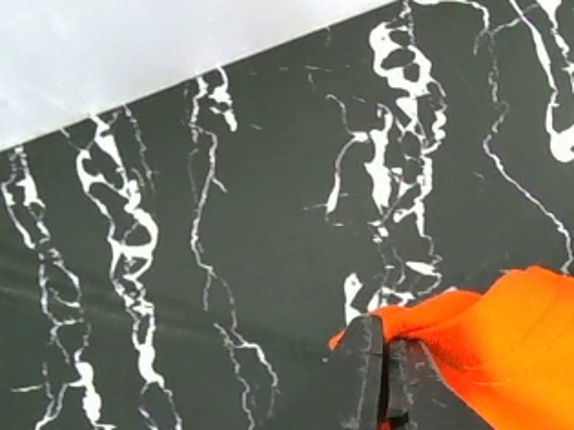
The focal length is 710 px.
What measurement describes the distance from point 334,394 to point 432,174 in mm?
233

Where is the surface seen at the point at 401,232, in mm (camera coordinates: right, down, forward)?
(52, 8, 320)

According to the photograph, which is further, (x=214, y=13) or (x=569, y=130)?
(x=214, y=13)

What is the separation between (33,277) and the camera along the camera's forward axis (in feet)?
1.256

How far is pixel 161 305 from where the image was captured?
35.3 cm

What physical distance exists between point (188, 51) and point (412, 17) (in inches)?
4.36

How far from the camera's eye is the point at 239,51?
37.0 centimetres

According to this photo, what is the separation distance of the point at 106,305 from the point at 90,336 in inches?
0.66

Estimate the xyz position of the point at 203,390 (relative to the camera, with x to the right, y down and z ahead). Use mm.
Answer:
(-38, 81, 333)

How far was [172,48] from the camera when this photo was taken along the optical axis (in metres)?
0.358

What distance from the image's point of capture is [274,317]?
33.1 centimetres

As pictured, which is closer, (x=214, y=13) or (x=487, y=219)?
(x=487, y=219)

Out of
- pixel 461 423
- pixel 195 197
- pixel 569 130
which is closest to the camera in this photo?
pixel 461 423

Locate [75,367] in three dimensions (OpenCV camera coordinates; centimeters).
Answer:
(-10.1, 7.4, 36.0)

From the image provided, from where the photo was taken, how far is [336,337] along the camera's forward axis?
1.029 feet

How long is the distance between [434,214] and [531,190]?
1.74 inches

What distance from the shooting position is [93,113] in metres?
0.398

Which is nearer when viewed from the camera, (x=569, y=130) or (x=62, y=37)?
(x=569, y=130)

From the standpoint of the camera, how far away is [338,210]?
1.096ft

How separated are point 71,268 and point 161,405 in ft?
0.286

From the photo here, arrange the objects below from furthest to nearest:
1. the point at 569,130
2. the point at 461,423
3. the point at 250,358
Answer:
the point at 250,358 > the point at 569,130 > the point at 461,423

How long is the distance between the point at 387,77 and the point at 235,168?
0.086 meters

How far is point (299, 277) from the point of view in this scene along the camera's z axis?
331 millimetres
